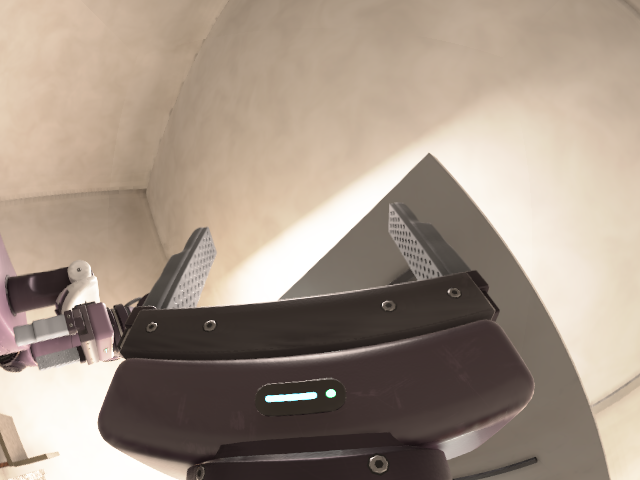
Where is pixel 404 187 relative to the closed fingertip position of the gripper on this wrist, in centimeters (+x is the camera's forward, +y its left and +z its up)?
(14.7, -11.4, 5.6)

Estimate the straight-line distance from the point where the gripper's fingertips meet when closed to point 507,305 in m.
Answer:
0.252

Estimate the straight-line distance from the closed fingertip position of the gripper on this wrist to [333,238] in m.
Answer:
1.444

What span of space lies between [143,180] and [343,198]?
3.661 meters

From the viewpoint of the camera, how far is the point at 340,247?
0.377 meters

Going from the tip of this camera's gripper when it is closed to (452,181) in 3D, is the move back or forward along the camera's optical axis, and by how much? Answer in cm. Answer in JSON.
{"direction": "forward", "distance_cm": 11.0}

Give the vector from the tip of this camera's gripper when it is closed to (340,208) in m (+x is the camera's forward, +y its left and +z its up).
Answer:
(1.385, -0.130, 0.175)

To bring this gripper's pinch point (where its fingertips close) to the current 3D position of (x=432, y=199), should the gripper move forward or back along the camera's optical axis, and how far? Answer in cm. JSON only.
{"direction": "forward", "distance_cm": 12.8}

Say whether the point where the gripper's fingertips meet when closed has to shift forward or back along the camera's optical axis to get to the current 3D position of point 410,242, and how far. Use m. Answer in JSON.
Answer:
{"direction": "back", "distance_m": 0.034}

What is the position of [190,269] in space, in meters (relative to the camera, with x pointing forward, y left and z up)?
(0.124, 0.065, -0.015)

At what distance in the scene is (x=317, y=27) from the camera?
145.3cm

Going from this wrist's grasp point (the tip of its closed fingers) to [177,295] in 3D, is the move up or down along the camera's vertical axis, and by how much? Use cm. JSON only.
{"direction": "down", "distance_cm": 3.1}

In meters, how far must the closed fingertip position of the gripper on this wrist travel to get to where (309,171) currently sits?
1.546

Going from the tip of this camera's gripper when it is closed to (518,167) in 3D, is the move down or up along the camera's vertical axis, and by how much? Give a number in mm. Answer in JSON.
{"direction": "up", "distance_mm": 314}

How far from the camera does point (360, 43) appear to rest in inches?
51.20

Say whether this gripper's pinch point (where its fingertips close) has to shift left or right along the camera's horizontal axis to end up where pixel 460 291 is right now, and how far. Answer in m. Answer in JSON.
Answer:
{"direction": "right", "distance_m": 0.054}

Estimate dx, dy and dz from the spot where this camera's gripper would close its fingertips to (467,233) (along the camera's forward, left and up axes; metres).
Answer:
(0.107, -0.177, 0.000)

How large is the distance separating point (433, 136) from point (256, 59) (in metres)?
1.598

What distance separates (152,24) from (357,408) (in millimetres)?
3442

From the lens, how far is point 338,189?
1.540 m
